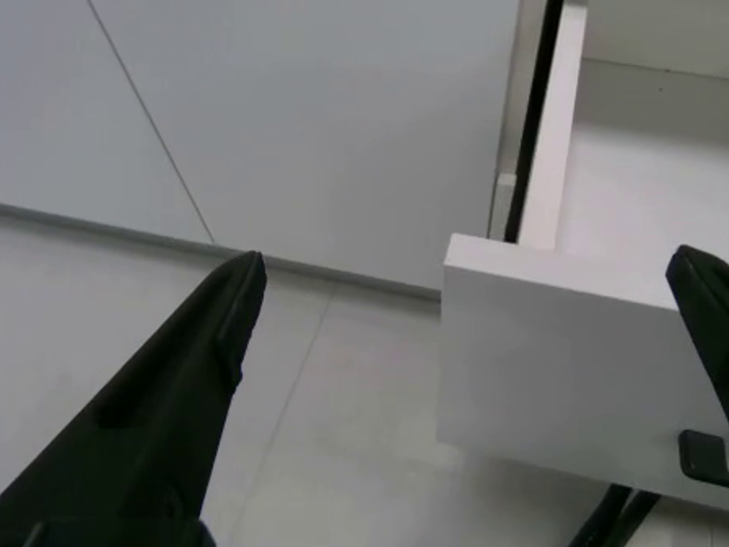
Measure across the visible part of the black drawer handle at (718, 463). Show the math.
Physical span ≈ 2.4 cm
Edges: (713, 484), (724, 440)
Span in the image = √((724 - 713)² + (484 - 440)²) = 45 px
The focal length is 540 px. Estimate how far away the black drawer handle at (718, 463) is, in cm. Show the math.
Depth = focal length × physical span / span in the image = 540 × 2.4 / 45 = 28.8 cm
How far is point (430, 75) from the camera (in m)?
0.468
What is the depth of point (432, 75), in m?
0.468
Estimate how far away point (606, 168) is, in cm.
49.8
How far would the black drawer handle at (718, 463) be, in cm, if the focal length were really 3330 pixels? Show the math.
Depth = focal length × physical span / span in the image = 3330 × 2.4 / 45 = 177.6 cm
